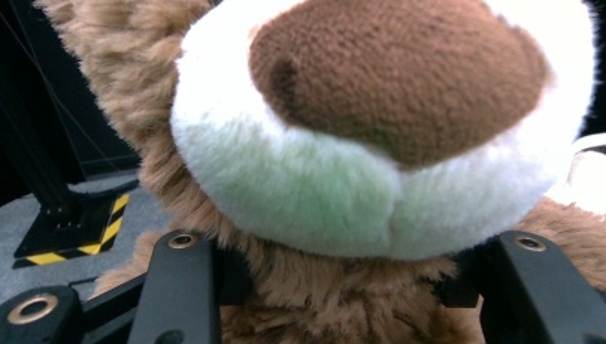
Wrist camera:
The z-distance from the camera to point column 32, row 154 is 117.0 cm.
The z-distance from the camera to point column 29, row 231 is 133.0 cm.
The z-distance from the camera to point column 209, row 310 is 5.4 cm.
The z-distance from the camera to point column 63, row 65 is 118.4 cm.
